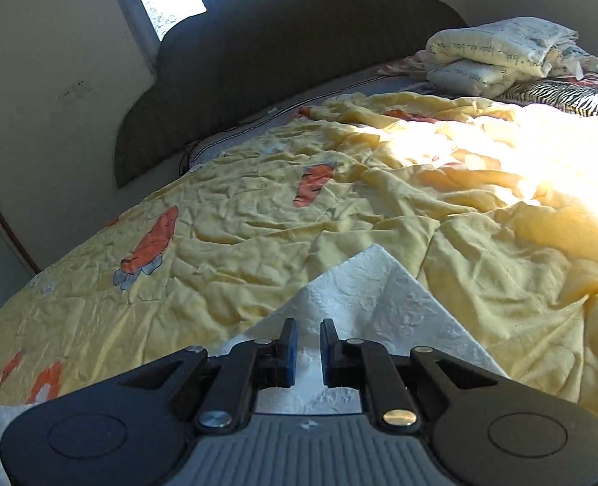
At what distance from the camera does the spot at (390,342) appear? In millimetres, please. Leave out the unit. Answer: 133
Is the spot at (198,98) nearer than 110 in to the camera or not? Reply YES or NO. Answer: YES
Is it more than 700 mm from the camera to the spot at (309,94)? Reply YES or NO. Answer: YES
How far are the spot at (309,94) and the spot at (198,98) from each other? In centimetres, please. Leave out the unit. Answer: 49.1
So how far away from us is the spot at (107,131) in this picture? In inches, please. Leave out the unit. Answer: 46.5
